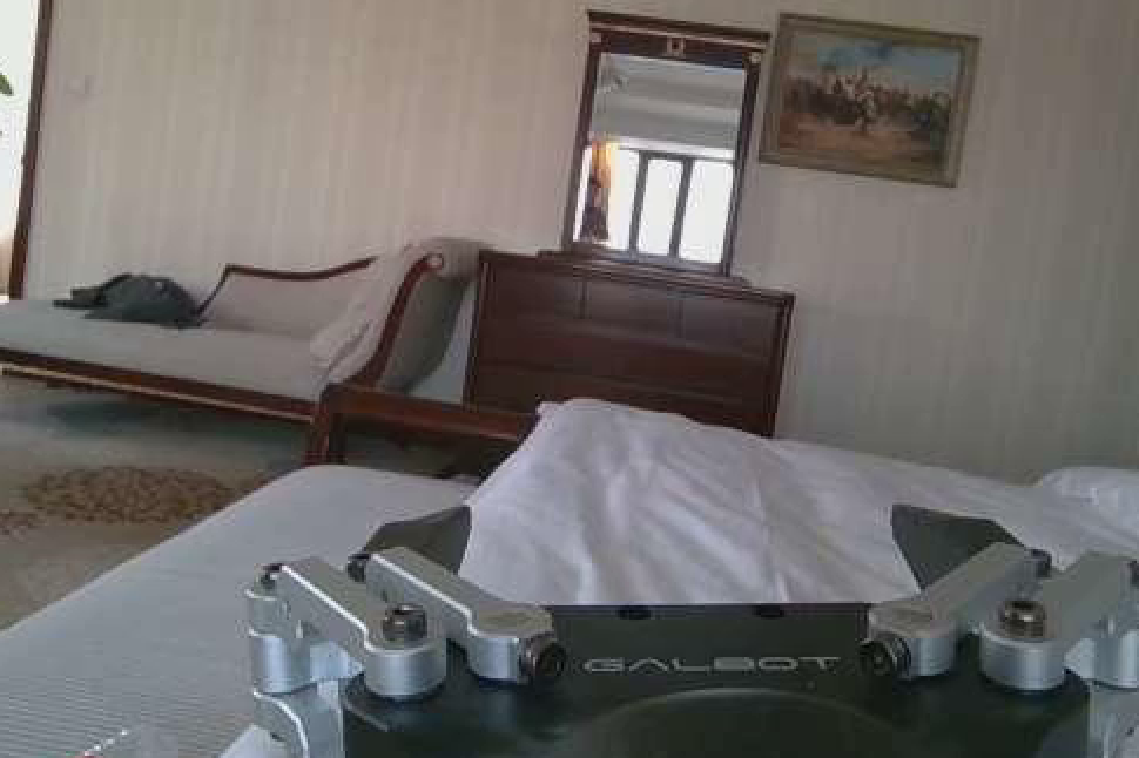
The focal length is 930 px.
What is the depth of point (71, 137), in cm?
382.7
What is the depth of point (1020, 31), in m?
3.607
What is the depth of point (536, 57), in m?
3.721
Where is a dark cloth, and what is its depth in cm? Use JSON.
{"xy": [137, 299], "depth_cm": 349.4}
